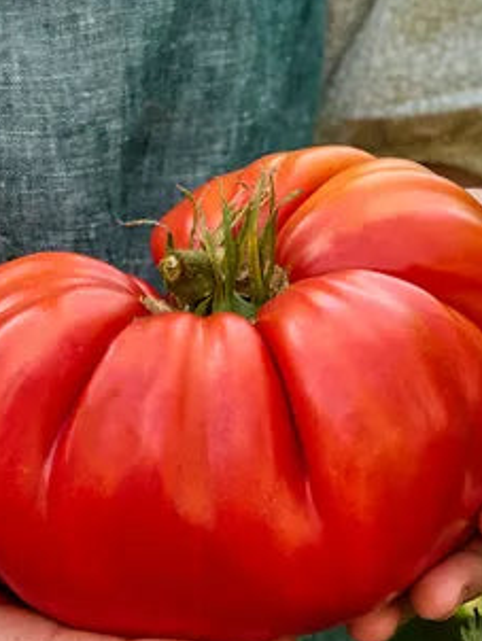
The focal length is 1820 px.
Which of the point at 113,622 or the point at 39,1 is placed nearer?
the point at 113,622

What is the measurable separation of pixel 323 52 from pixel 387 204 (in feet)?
1.25

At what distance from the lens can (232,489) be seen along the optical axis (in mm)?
712

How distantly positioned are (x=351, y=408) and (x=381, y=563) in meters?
0.07

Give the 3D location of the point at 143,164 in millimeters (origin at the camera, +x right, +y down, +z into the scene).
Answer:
(-55, -88, 1032)

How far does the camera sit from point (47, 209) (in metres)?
0.98

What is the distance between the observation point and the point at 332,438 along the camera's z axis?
0.72m

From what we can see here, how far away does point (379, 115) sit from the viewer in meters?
1.14

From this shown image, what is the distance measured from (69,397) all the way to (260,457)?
9cm

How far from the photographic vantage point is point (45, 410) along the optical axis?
2.42 feet

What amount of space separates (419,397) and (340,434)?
36 mm

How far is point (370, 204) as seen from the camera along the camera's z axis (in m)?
0.79

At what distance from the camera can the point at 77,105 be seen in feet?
3.20

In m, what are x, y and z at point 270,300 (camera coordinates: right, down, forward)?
(0.01, -0.01, 0.78)

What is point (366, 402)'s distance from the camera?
28.3 inches

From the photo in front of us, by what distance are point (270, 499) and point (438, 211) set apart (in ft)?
0.51

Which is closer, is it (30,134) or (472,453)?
(472,453)

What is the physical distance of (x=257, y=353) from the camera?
729 millimetres

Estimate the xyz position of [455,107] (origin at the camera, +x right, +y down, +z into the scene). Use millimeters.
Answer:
(132, -131, 1133)

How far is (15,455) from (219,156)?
352mm

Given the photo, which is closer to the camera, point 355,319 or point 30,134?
point 355,319
